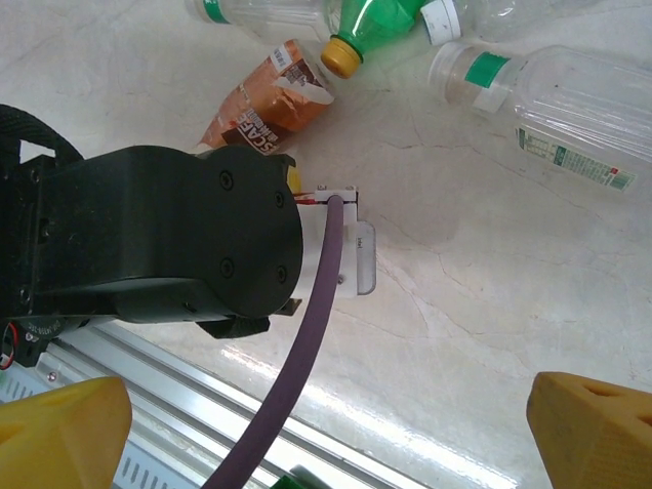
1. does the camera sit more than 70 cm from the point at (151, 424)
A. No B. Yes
A. No
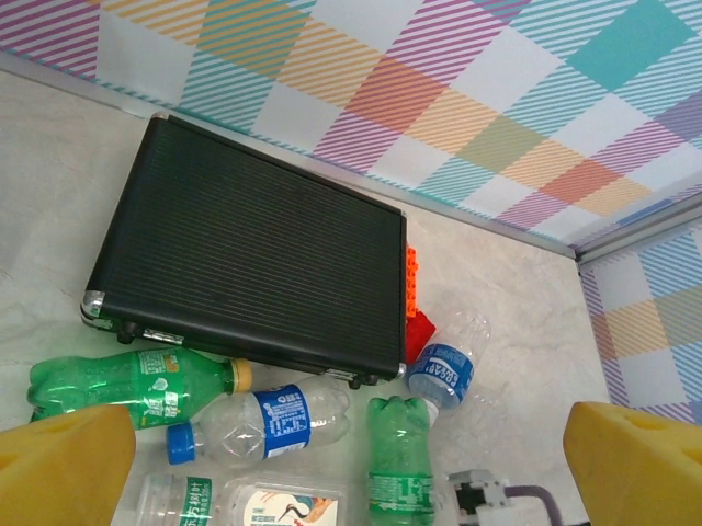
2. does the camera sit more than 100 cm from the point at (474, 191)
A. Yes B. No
B. No
